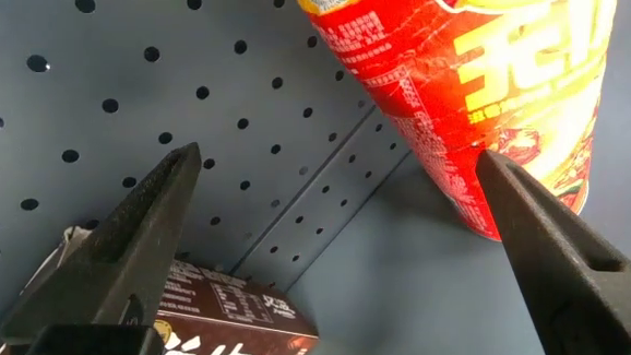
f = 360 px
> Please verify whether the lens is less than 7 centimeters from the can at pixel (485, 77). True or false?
False.
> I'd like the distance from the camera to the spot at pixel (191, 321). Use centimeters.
14.5
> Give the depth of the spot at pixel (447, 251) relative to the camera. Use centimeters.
20.8
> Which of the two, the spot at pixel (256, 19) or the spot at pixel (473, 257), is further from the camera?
spot at pixel (473, 257)
